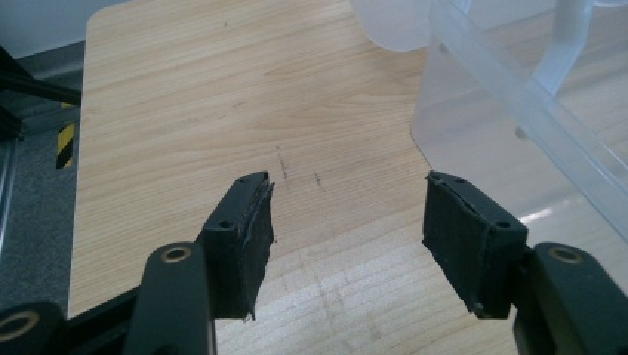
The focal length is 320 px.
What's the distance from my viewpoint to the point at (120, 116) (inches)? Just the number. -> 10.7
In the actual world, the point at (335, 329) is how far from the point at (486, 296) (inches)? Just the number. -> 4.7
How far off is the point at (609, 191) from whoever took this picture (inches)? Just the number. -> 3.9
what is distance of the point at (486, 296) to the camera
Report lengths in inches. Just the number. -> 3.0
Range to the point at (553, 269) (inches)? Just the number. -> 2.4
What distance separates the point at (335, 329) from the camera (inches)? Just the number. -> 6.9
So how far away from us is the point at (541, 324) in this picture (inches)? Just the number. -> 2.5
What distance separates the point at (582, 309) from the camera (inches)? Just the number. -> 2.1
